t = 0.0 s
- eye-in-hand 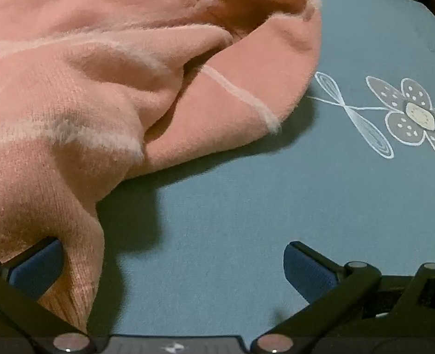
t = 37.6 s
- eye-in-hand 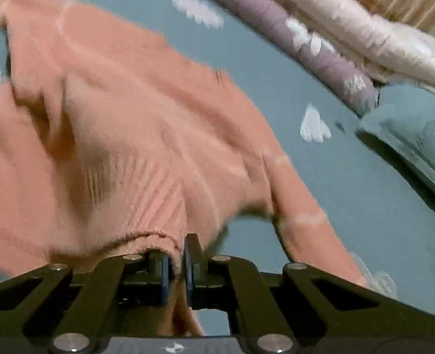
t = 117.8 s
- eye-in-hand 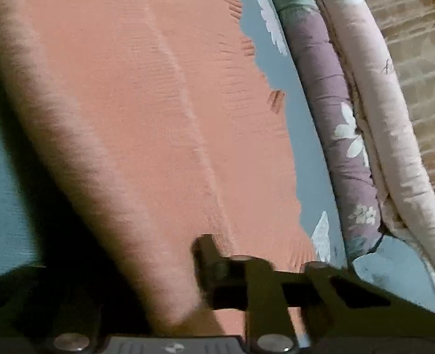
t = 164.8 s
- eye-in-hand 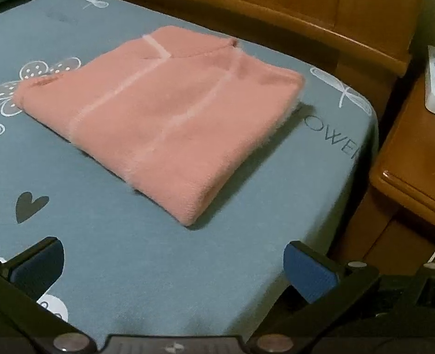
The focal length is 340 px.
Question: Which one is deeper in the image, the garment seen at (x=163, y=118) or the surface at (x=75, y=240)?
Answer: The garment seen at (x=163, y=118), I'd say.

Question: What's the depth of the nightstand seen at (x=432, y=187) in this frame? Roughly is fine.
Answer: About 31 centimetres from the camera.

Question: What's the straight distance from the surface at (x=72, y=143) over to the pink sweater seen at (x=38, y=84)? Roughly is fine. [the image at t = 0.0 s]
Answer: About 4 centimetres.

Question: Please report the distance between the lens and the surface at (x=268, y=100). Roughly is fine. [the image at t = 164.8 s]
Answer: It's 36 centimetres away.

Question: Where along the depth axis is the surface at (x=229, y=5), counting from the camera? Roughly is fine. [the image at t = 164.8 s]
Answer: Around 54 centimetres.

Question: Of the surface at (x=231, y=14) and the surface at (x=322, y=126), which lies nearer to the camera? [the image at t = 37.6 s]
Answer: It's the surface at (x=322, y=126).

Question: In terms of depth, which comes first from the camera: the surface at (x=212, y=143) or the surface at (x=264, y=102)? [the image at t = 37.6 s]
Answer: the surface at (x=212, y=143)

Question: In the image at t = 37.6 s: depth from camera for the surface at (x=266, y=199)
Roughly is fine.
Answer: 45 centimetres.

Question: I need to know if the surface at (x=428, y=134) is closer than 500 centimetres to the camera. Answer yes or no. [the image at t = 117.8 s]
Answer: Yes

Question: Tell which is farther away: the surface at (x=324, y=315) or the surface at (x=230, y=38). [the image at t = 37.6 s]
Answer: The surface at (x=230, y=38), it's more distant.

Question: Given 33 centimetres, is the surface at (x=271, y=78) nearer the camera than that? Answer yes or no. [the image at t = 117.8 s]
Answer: No

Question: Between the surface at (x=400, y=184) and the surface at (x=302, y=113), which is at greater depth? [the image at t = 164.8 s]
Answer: The surface at (x=302, y=113) is deeper.

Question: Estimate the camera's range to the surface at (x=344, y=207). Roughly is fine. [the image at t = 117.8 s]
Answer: That's 71 centimetres.

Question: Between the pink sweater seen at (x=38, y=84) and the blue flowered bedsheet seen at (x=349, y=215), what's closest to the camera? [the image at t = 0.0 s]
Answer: The pink sweater is closer to the camera.

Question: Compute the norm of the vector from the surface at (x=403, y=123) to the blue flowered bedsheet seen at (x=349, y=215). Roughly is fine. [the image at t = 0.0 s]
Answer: Approximately 17 centimetres.

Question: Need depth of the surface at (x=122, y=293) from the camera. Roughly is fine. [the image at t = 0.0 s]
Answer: Looks like 20 centimetres.

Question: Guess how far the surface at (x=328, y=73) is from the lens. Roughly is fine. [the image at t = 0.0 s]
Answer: Depth: 38 centimetres.

